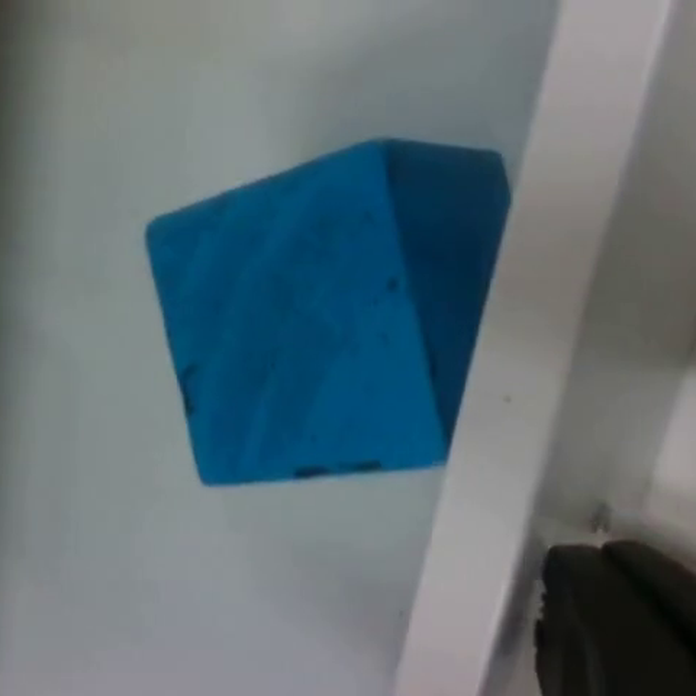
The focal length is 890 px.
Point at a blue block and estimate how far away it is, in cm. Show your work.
Location: (319, 319)
Opposite edges: (322, 156), (350, 473)
Size in pixels = sqrt((350 - 322)^2 + (473 - 156)^2) = 318 px
True size ≈ 5.0 cm
Distance from the camera = focal length * true size / size in pixels = 890 * 5.0 / 318 = 14.0 cm
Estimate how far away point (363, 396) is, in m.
0.139
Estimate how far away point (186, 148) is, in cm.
22.6
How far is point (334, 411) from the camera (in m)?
0.143
